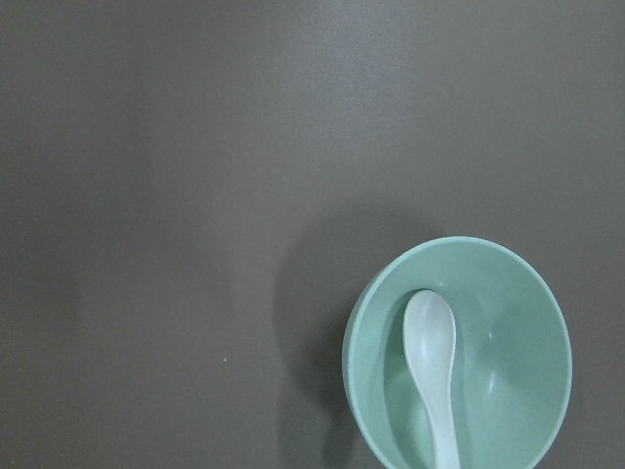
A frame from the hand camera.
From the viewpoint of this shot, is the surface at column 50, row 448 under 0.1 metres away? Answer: no
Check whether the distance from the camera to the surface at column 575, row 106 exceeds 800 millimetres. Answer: no
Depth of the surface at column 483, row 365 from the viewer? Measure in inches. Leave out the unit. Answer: 11.2
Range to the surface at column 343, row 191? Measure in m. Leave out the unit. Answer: 0.288
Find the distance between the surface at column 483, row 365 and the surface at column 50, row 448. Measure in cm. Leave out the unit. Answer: 24.7
